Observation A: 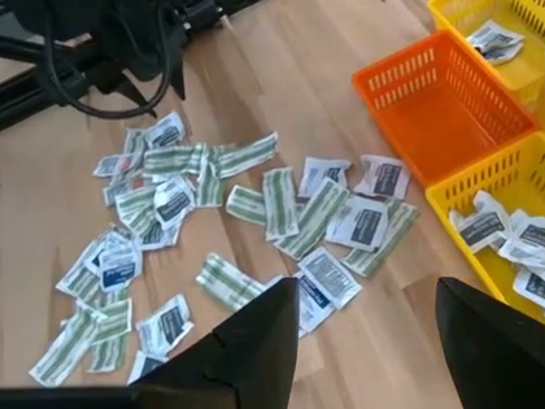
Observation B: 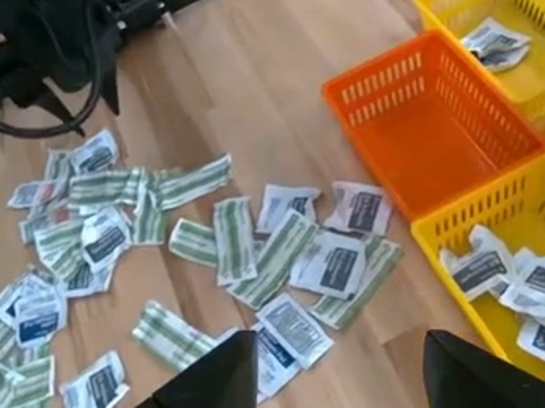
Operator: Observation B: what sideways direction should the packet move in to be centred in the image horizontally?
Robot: left
